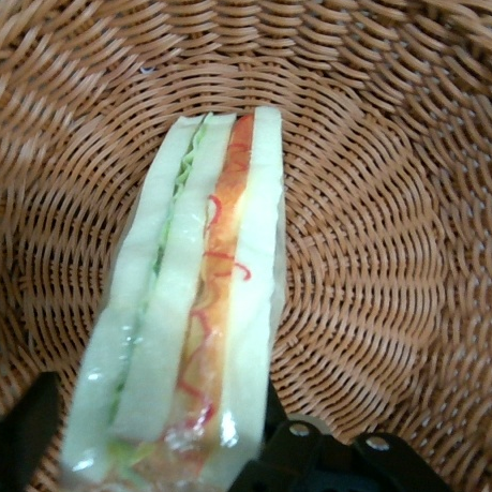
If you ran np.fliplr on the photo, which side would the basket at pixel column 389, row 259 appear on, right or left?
left

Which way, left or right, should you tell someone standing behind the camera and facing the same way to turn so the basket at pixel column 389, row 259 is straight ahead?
right

